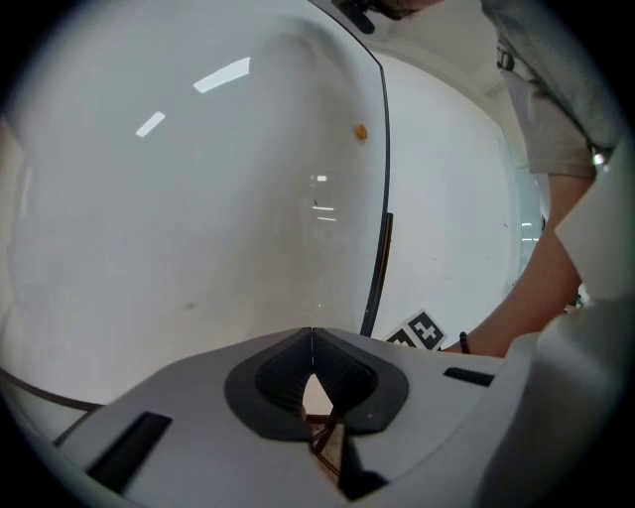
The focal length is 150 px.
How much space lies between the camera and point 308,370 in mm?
91

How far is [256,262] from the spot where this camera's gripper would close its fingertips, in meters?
0.093

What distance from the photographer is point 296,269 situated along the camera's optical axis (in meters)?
0.183

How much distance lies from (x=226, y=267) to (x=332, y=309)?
7.03 inches

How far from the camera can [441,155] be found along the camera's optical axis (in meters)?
0.572

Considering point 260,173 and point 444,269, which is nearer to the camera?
point 260,173

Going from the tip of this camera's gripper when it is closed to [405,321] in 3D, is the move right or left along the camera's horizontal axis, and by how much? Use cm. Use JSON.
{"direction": "right", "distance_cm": 12.0}

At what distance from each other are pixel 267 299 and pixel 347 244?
149 millimetres

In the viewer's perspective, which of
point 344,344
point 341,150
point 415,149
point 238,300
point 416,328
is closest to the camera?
point 344,344

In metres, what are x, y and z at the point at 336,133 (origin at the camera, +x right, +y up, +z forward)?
(0.030, 0.185, 0.192)

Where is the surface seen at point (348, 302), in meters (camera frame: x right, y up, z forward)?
(0.059, -0.091, 0.270)

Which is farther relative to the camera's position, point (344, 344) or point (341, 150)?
point (341, 150)

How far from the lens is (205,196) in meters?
0.108

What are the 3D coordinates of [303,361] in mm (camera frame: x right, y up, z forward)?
(-9, -71, 86)

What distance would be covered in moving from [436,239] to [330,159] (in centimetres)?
67.3

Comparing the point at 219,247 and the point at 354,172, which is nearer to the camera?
the point at 219,247

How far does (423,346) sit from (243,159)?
1.005 feet

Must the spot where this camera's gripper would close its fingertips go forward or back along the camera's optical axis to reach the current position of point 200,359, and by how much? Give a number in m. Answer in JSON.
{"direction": "back", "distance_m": 0.057}

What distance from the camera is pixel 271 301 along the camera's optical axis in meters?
0.167

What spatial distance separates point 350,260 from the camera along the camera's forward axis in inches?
9.98

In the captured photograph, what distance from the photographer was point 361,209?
25.5cm

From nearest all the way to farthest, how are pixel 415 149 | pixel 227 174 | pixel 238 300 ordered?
pixel 227 174
pixel 238 300
pixel 415 149

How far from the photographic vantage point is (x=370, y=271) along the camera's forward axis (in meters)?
0.304

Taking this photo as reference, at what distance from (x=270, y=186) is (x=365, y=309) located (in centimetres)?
30.6

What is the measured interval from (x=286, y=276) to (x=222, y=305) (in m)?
0.077

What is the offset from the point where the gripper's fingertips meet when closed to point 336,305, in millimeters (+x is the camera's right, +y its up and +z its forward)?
(26, -35, 138)

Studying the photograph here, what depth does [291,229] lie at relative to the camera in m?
0.171
